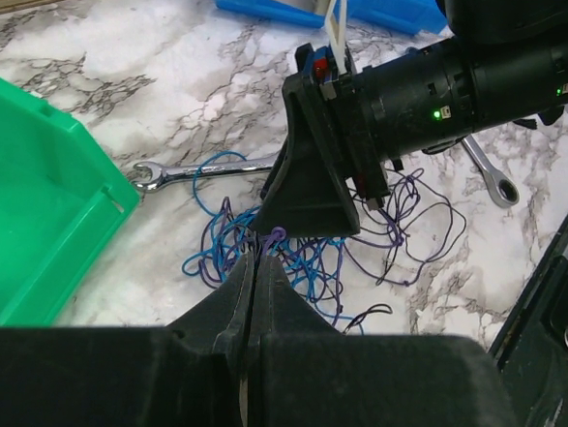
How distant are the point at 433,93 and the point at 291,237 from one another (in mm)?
123

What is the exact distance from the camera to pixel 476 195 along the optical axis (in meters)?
0.432

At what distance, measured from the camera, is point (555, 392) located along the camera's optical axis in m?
0.358

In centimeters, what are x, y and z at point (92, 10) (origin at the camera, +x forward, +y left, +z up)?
(33.0, 16.9, 17.9)

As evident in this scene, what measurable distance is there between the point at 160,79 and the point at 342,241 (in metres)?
0.212

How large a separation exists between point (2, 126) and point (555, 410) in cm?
49.4

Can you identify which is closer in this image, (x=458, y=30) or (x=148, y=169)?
(x=458, y=30)

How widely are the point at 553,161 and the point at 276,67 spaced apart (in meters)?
0.415

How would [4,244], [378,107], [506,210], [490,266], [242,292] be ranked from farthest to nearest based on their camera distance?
[506,210]
[490,266]
[4,244]
[378,107]
[242,292]

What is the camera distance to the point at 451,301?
0.356m

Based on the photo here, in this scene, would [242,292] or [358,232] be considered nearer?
[242,292]

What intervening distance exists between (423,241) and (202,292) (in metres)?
0.222

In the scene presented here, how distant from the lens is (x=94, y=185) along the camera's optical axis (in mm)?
233

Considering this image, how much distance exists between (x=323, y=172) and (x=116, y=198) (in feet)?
0.416

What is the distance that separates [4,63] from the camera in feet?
0.919

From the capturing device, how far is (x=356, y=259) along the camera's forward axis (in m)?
0.333

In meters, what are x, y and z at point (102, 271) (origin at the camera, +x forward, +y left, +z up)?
(0.249, 0.121, -0.039)

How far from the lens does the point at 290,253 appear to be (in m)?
0.303

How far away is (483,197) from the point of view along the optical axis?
43.7 centimetres

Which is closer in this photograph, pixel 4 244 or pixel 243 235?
pixel 4 244

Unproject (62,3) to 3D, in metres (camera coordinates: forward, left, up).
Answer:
(0.321, 0.190, 0.180)

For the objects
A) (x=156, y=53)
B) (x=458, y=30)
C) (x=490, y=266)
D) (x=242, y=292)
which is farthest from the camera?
(x=490, y=266)

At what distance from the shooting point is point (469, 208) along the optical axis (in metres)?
0.419
